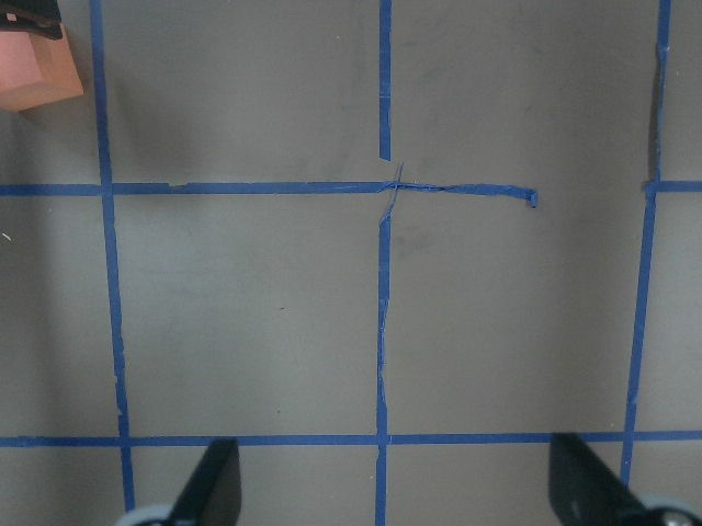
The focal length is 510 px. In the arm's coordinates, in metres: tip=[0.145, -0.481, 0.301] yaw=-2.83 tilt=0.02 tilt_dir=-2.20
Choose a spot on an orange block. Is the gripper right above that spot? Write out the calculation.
Orange block: pixel (37, 66)
Where the gripper would land: (363, 297)
Offset right in the image ~ -0.237 m
Offset up in the image ~ 0.190 m
Image right, in the arm's axes = (cos(yaw), sin(yaw)) = (cos(-2.83), sin(-2.83)) = (-0.952, -0.307)
Image up, in the arm's axes = (-sin(yaw), cos(yaw)) = (0.307, -0.952)
Move = offset right * image right + offset up * image up = -0.237 * (-0.952, -0.307) + 0.190 * (0.307, -0.952) = (0.284, -0.108) m
New position = tip + move = (0.145, -0.481) + (0.284, -0.108) = (0.429, -0.589) m
Length of the move = sqrt(0.284**2 + (-0.108)**2) = 0.304 m
Lined up (within 0.02 m)? 0.304 >= 0.02, so no
